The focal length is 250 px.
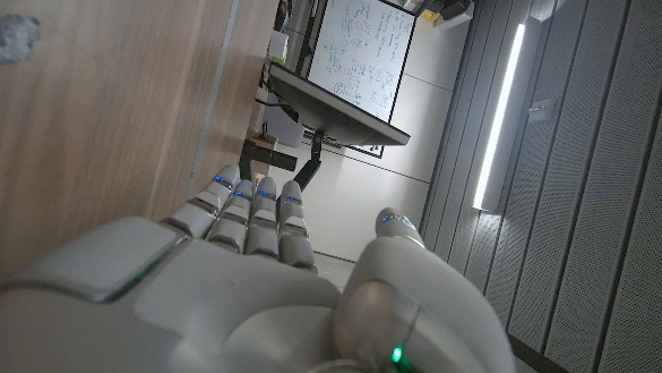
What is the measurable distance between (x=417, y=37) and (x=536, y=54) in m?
0.979

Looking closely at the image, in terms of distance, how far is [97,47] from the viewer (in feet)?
0.389

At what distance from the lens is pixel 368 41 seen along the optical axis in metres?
2.035

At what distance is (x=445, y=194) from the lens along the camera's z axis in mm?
2263

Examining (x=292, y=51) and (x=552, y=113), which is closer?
(x=552, y=113)

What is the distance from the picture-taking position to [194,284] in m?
0.058

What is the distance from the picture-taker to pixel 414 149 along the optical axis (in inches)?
96.97

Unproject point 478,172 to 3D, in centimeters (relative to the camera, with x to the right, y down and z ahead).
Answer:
(110.7, -9.2, 198.9)

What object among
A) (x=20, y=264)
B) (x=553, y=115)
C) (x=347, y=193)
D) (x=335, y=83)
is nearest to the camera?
(x=20, y=264)

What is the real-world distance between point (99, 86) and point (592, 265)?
1761mm

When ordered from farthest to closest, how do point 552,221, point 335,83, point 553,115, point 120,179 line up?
point 335,83 → point 553,115 → point 552,221 → point 120,179

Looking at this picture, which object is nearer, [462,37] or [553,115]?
[553,115]

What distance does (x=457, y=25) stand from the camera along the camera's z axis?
2483mm

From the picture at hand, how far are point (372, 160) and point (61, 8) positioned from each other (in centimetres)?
235.9

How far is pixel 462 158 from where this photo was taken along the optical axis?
7.170 ft

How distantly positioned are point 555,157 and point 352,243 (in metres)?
1.520

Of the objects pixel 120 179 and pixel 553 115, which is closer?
pixel 120 179

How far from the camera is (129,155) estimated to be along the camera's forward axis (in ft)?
0.527

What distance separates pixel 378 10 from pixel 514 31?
1.022m

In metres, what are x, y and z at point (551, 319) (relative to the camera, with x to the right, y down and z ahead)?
(1.096, 0.614, 1.315)

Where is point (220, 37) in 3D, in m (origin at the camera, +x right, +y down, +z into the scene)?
(-0.121, -0.148, 0.269)

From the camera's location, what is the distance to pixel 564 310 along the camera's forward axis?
50.27 inches

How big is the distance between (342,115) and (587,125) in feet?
4.985
